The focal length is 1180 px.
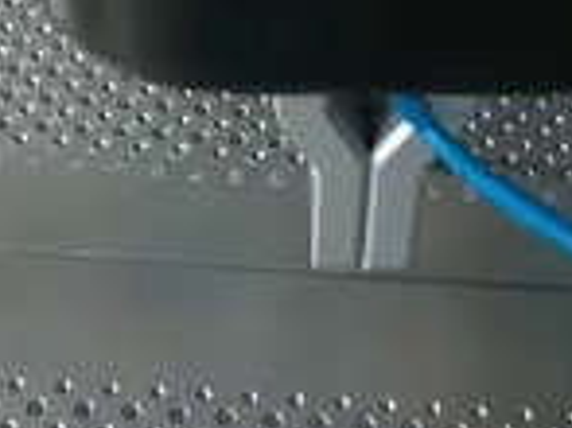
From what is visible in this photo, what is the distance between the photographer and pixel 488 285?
0.560 meters

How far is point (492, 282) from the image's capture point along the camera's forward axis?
56.2 cm

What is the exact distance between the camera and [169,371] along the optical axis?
20.32 inches

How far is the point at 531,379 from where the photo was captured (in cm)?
53.0

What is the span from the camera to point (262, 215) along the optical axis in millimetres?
575

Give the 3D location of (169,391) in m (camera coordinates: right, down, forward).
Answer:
(-0.050, 0.076, 0.510)

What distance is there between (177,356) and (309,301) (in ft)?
0.221

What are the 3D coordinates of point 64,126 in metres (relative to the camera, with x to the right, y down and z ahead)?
(-0.113, -0.045, 0.599)

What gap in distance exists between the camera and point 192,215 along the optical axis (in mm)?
571

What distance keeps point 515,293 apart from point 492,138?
99 millimetres

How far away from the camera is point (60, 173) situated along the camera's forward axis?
1.901 feet

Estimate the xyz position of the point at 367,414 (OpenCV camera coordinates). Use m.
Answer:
(0.035, 0.086, 0.511)

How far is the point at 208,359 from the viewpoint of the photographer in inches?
20.50

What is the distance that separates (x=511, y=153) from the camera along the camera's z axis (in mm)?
615
